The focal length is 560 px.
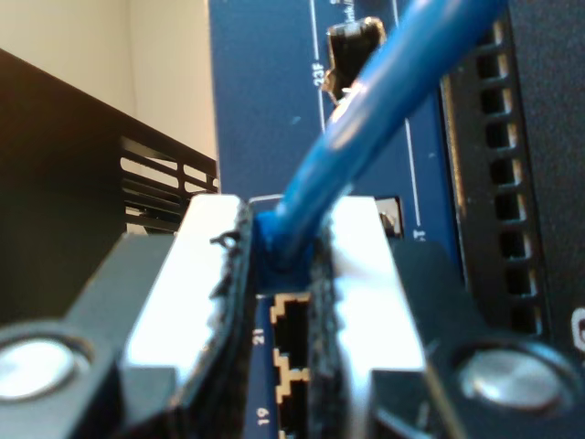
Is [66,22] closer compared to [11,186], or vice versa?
[11,186]

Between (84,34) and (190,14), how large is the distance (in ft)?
2.01

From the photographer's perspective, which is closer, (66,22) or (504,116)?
(504,116)

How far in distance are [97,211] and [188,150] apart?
183 mm

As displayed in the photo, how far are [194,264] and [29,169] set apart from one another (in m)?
0.24

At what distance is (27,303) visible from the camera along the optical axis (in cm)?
27.4

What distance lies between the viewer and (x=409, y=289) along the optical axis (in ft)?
0.25

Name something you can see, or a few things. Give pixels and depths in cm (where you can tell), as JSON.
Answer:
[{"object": "cable", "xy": [366, 127]}, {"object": "switch", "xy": [265, 101], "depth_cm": 11.2}]

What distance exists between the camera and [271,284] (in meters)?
0.10

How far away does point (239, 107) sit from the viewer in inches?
4.44

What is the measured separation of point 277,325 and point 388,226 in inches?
1.11

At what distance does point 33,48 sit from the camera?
8.089 ft

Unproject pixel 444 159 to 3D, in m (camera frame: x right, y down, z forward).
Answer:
(0.026, -0.011, 0.102)

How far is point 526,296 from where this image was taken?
0.281 feet

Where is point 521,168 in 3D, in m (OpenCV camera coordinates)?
(0.035, -0.008, 0.088)

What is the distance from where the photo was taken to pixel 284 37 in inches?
4.45

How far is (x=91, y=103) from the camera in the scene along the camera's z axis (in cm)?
35.4

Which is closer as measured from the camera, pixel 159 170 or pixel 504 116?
pixel 504 116
